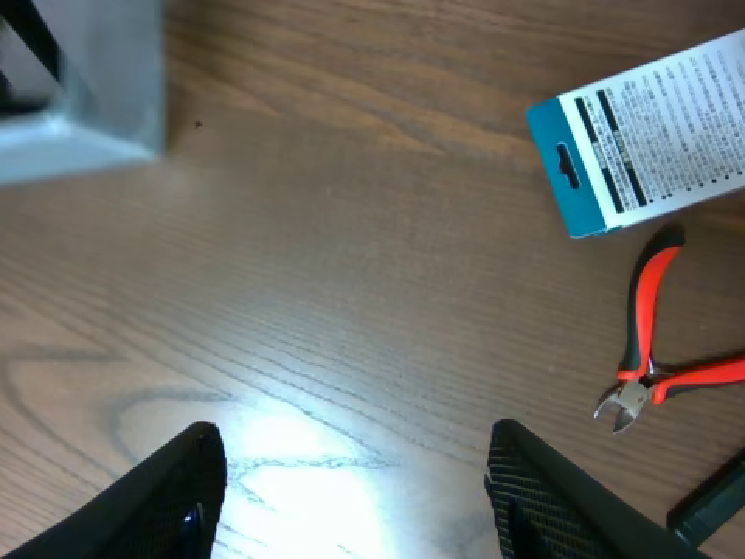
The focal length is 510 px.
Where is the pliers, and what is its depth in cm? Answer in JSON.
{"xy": [651, 382], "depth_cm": 26.5}
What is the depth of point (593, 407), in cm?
27.3
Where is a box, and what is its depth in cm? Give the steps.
Position in the image: (722, 117)
Opposite edges: (680, 53), (730, 191)
Size in pixels = √((730 - 680)² + (191 - 53)²) = 147 px
True size ≈ 7.4 cm
Depth = focal length · true size / size in pixels = 510 · 7.4 / 147 = 25.7 cm
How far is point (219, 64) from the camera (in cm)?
32.7
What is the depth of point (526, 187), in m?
0.285
